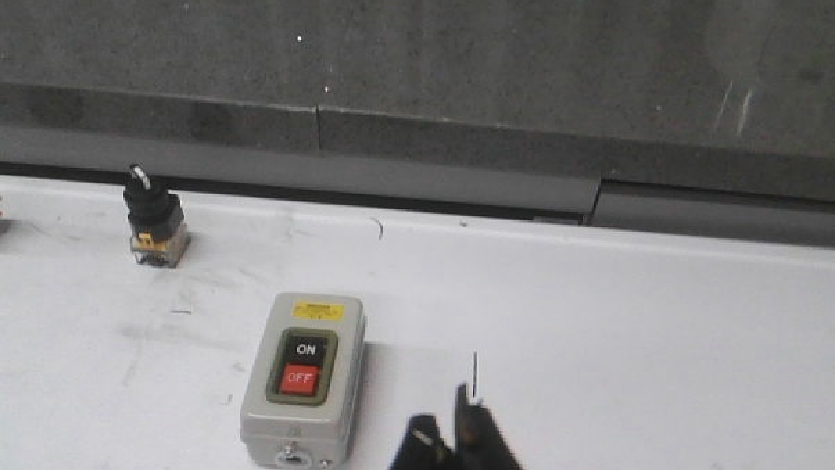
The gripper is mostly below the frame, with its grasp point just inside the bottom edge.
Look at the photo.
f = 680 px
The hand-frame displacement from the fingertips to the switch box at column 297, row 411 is 8.0 centimetres left, 12.3 centimetres down and 21.8 centimetres forward.
